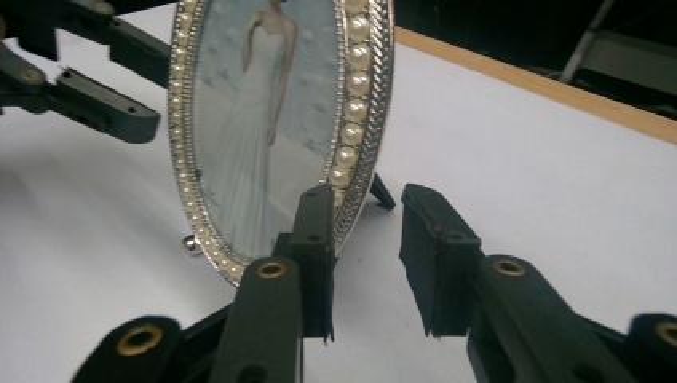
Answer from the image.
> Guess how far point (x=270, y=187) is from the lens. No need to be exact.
About 150 mm
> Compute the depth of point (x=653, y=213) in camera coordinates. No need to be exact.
About 250 mm
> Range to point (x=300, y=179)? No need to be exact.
About 132 mm
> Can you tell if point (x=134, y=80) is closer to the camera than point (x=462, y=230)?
No
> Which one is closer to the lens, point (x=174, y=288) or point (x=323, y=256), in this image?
Point (x=323, y=256)
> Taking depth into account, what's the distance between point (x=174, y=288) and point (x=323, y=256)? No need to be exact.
About 145 mm
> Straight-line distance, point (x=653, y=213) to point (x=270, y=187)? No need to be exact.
About 278 mm
